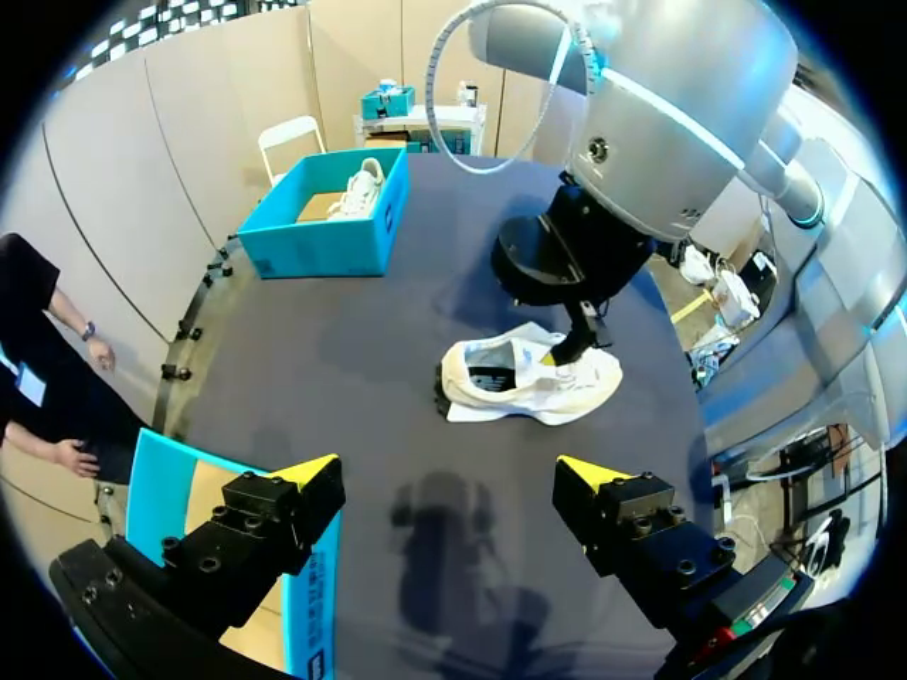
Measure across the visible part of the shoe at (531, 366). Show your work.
True size ≈ 12.5 cm
Opposite edges: (530, 415), (532, 323)
Apparent size = √((532 - 530)² + (415 - 323)²) = 92 px
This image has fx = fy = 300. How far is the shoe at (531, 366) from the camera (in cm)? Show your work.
Distance from the camera = focal length · true size / apparent size = 300 · 12.5 / 92 = 40.8 cm
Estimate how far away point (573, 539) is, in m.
0.334
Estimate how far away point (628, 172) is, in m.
0.115
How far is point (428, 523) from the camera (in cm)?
34.9
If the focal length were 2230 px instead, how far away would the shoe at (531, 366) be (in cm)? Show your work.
Distance from the camera = focal length · true size / apparent size = 2230 · 12.5 / 92 = 303.0 cm
